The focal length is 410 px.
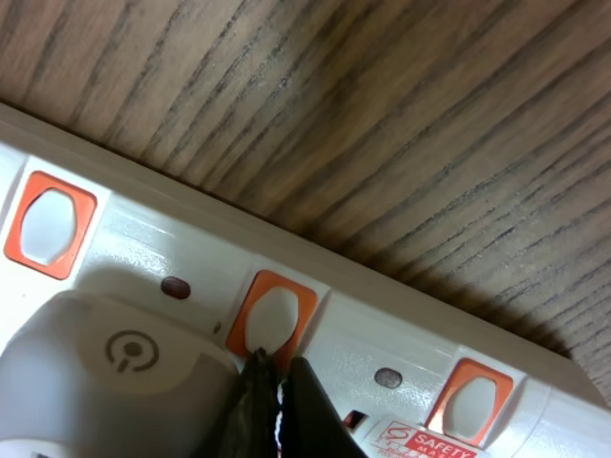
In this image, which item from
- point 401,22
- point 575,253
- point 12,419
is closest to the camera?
point 12,419

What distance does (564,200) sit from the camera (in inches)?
4.05

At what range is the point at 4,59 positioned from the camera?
95 millimetres

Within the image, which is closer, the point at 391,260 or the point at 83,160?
the point at 83,160

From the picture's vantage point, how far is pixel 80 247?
0.294 feet

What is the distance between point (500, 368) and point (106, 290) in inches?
3.78

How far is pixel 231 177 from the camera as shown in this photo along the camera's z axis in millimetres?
105

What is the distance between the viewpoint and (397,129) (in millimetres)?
97

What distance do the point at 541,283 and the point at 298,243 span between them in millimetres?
67

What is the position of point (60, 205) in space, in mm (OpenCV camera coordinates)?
(-54, -5, 88)

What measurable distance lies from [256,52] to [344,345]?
2.76 inches

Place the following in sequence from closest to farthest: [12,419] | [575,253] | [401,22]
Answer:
[12,419] < [401,22] < [575,253]

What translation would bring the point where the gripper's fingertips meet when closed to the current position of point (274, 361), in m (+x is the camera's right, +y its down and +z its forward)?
(-0.003, -0.003, 0.002)

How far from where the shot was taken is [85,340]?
0.072 metres

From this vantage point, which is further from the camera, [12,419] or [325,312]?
[325,312]

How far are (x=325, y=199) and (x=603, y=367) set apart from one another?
98mm

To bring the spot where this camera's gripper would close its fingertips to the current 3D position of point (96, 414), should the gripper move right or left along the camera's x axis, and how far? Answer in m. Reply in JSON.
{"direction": "left", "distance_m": 0.030}

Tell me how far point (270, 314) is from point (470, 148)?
61 millimetres

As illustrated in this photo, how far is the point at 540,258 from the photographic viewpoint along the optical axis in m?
0.110

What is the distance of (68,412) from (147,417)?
0.041 ft

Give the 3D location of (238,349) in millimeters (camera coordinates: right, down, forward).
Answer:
(-16, 29, 98)

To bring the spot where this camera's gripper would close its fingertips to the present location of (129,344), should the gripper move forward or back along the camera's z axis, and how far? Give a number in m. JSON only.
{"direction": "back", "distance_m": 0.020}

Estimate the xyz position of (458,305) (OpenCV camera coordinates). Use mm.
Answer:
(43, 22, 119)

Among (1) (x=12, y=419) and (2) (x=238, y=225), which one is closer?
(1) (x=12, y=419)

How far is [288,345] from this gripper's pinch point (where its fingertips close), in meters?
0.008

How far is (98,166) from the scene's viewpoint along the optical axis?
9.3 cm

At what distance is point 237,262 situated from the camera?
0.093 meters
